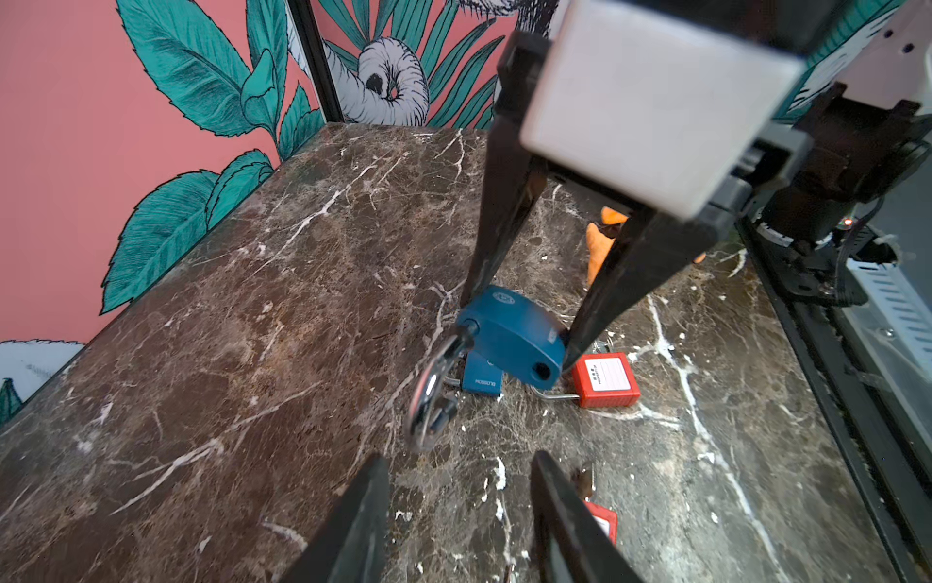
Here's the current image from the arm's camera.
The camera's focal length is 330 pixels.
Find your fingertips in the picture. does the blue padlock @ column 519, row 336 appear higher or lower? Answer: The blue padlock @ column 519, row 336 is higher in the picture.
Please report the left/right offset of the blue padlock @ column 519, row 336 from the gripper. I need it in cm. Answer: 2.5 cm right, approximately.
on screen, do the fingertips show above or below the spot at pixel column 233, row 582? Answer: The fingertips appear above the spot at pixel column 233, row 582 in the picture.
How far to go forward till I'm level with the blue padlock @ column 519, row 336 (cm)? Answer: 4.0 cm.
